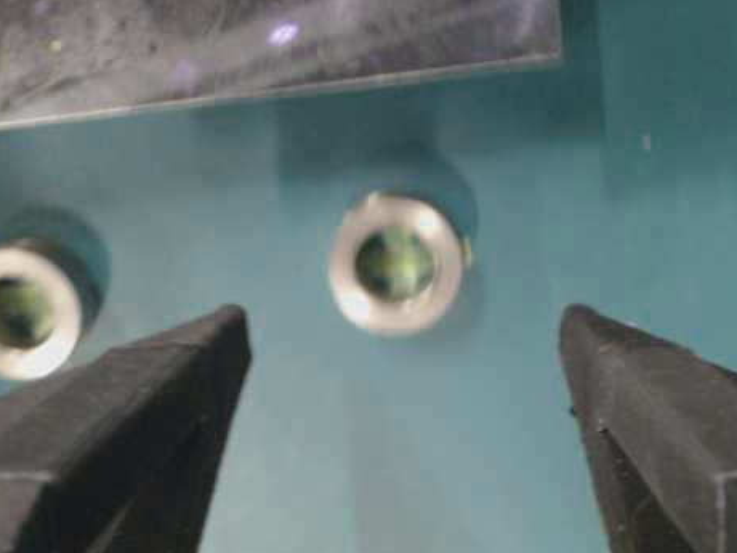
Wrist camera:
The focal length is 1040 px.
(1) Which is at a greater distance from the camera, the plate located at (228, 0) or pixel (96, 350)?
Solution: pixel (96, 350)
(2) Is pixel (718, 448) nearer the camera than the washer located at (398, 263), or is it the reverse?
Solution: pixel (718, 448)
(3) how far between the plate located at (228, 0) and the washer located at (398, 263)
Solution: 2.4 inches
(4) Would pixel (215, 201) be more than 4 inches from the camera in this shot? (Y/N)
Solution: Y
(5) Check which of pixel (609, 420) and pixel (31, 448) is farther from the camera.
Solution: pixel (609, 420)
